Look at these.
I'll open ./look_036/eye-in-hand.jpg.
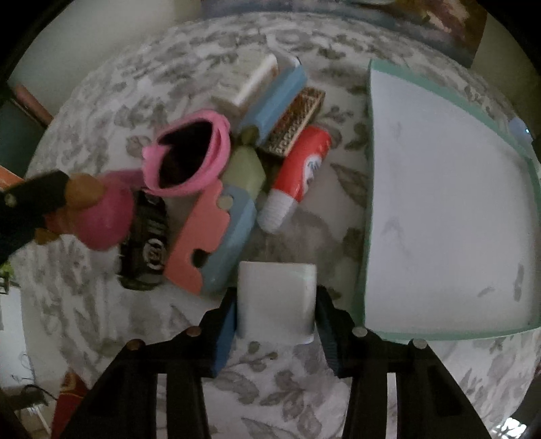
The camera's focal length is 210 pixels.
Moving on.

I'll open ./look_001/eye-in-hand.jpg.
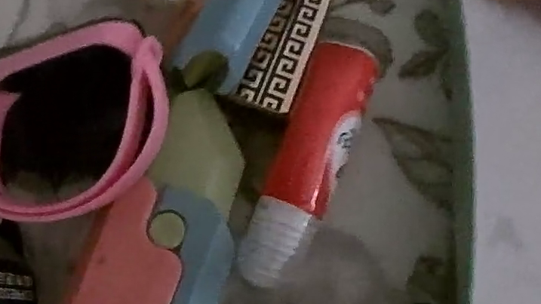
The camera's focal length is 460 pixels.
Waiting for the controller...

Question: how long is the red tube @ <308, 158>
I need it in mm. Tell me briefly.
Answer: The length of the red tube @ <308, 158> is about 75 mm.

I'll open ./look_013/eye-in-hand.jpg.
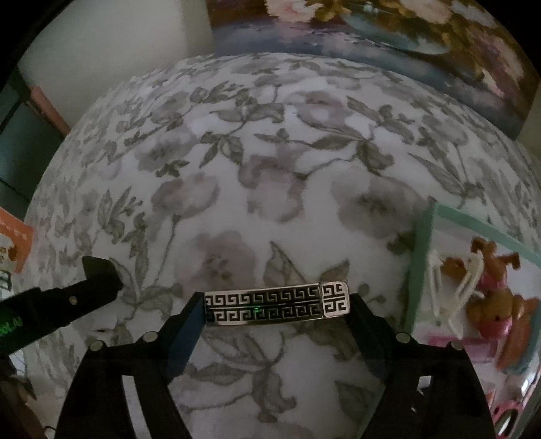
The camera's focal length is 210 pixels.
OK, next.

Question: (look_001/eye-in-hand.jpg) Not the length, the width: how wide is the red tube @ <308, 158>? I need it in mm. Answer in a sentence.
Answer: To fit around the red tube @ <308, 158>, the fingers should spread 19 mm.

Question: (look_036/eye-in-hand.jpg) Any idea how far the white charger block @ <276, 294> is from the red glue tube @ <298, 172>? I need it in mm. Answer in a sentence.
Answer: As the crow flies, the white charger block @ <276, 294> to the red glue tube @ <298, 172> is 69 mm.

